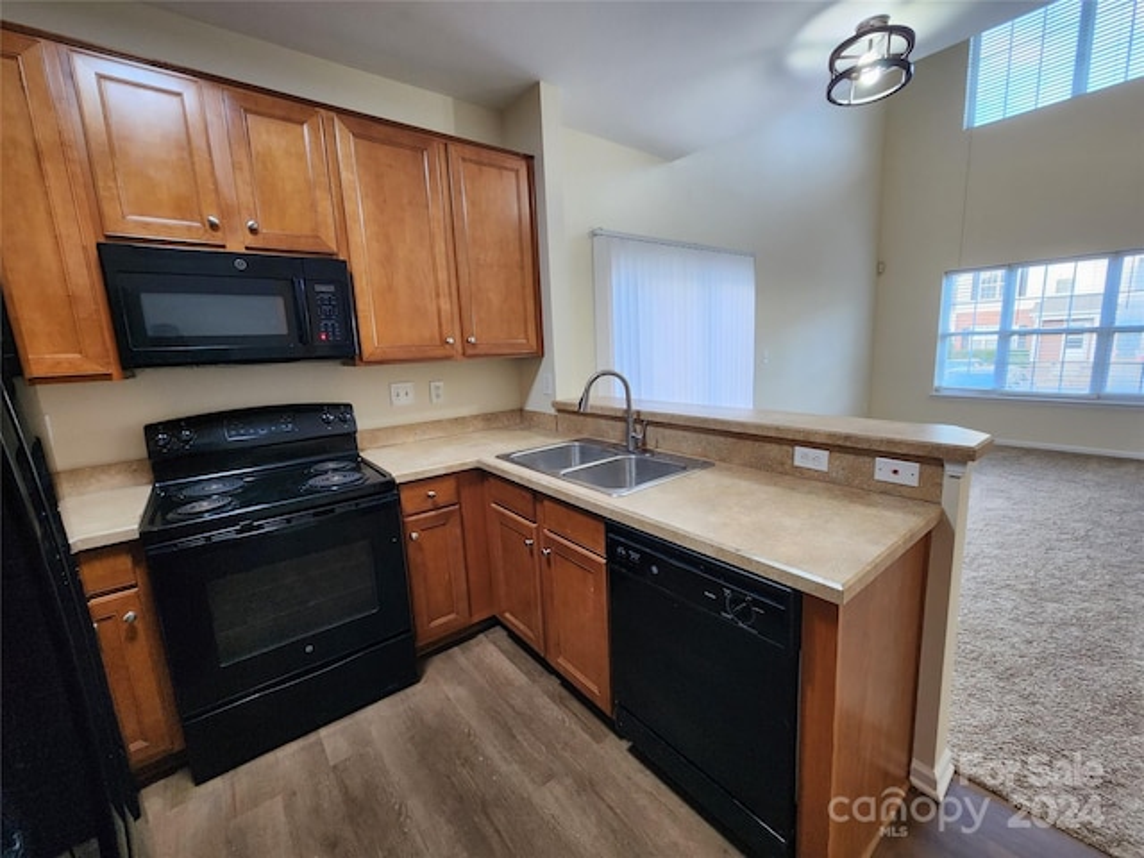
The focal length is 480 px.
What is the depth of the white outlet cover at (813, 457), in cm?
161.9
